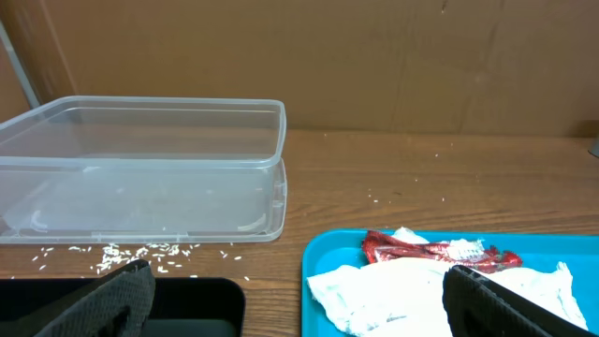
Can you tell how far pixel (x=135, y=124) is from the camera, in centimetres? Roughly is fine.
43
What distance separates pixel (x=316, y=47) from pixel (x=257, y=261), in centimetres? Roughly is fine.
38
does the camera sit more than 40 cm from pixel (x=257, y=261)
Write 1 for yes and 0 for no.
0
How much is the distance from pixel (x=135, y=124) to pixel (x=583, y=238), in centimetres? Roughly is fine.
58
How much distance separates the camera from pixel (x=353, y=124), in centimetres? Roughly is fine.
60
